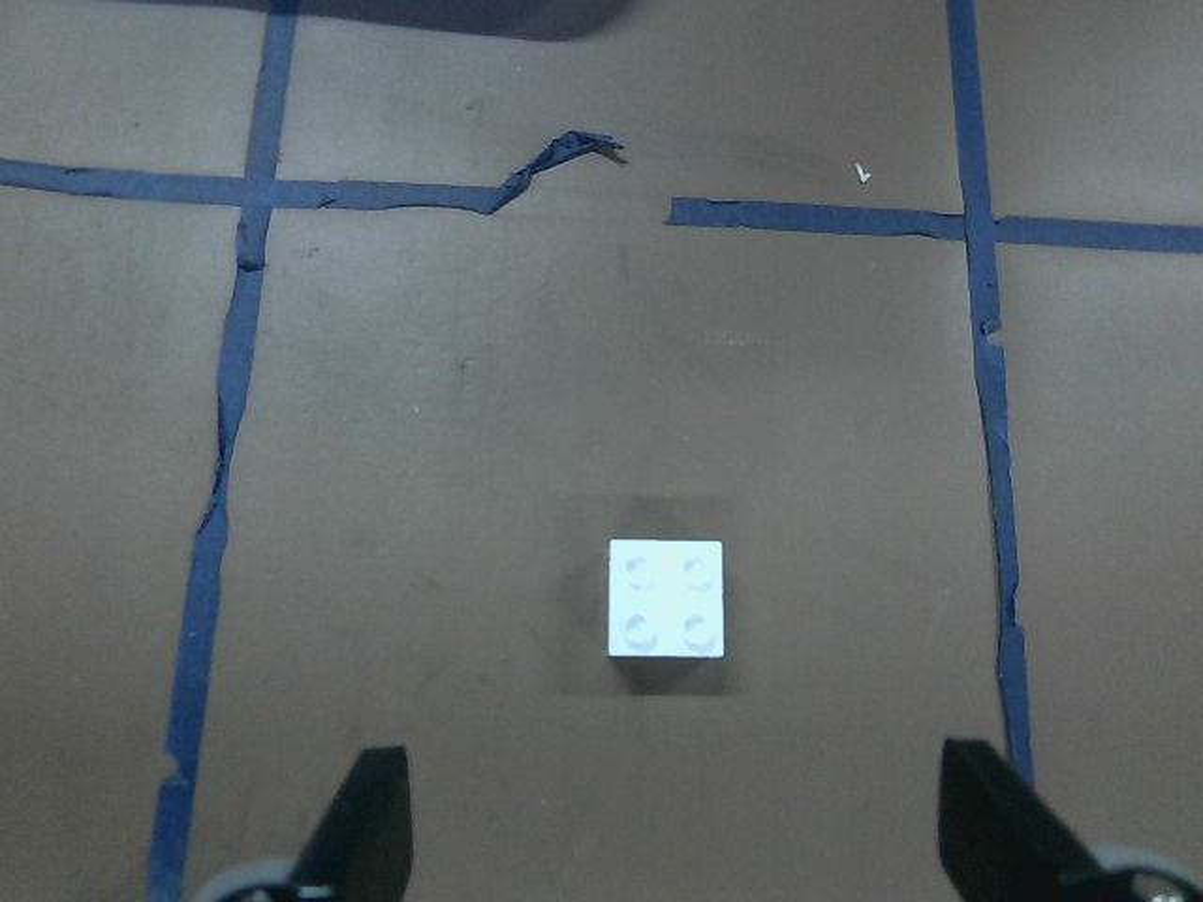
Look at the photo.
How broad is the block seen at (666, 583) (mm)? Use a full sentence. Edge to edge, the block seen at (666, 583) spans 31 mm.
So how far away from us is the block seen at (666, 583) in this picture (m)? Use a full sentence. The block seen at (666, 583) lies at roughly 0.242 m from the camera.
